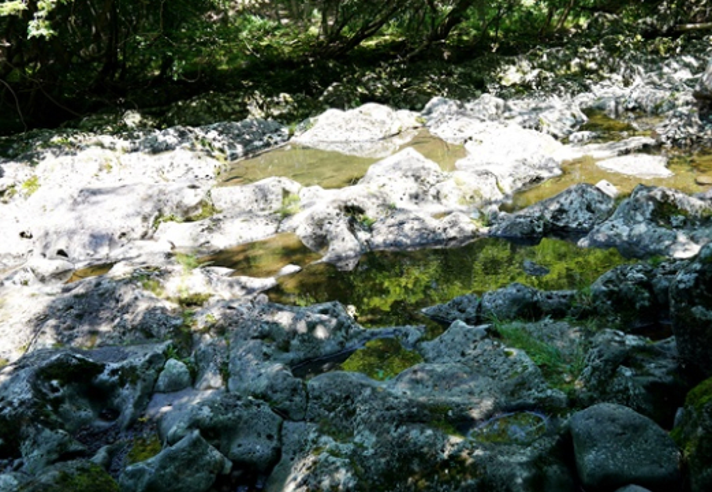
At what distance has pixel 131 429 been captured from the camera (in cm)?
465

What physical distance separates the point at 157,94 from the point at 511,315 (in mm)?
14947

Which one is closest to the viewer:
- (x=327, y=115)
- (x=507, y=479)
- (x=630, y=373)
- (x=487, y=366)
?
(x=507, y=479)

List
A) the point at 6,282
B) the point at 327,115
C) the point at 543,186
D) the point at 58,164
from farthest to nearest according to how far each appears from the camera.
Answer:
the point at 327,115 → the point at 58,164 → the point at 543,186 → the point at 6,282

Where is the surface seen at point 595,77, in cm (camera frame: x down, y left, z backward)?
(-523, -742, -1842)

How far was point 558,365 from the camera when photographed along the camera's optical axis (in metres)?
4.42

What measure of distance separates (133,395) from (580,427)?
3315 mm

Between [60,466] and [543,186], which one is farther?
[543,186]

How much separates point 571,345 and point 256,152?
1123 centimetres

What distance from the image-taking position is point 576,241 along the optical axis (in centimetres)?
779

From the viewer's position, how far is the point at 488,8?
63.9 feet

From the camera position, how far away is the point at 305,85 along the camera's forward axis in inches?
737

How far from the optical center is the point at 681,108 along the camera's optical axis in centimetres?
1311

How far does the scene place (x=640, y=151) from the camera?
1168 centimetres

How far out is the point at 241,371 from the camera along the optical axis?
194 inches

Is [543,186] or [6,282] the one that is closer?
[6,282]

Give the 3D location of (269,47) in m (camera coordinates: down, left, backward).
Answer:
(-6.29, 2.70, -19.45)

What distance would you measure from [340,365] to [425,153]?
850 cm

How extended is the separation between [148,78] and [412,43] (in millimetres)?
8665

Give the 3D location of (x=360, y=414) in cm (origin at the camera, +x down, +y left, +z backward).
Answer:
(103, -3, -379)

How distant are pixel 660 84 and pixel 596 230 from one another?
11332mm

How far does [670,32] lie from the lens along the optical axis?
796 inches

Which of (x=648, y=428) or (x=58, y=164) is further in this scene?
(x=58, y=164)
